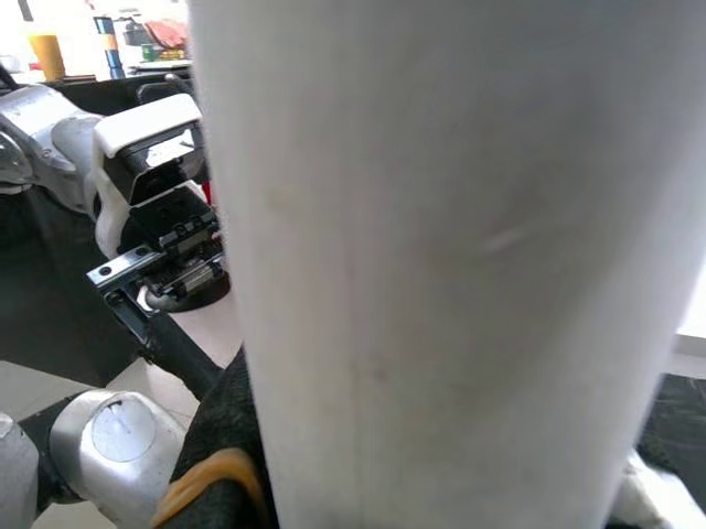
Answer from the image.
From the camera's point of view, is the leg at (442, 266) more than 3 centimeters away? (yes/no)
yes
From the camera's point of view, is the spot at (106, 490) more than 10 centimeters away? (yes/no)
yes
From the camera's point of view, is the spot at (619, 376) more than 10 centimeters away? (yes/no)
no
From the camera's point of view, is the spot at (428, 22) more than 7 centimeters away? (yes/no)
no
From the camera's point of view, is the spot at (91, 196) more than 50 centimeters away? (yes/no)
no
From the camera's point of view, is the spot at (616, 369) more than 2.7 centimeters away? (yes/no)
yes
